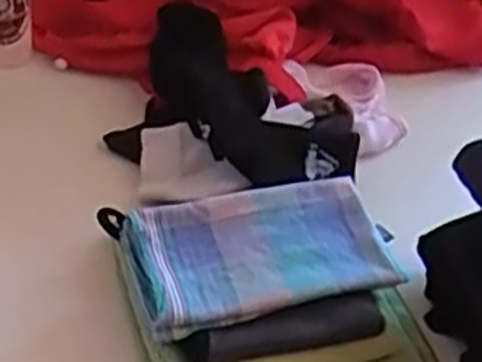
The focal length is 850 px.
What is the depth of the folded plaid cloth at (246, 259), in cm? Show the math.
Endpoints: (139, 280), (371, 220)
True size ≈ 17.3 cm
Apparent size = sqrt((371 - 139)^2 + (280 - 220)^2) = 240 px
Depth = focal length * true size / apparent size = 850 * 17.3 / 240 = 61.3 cm
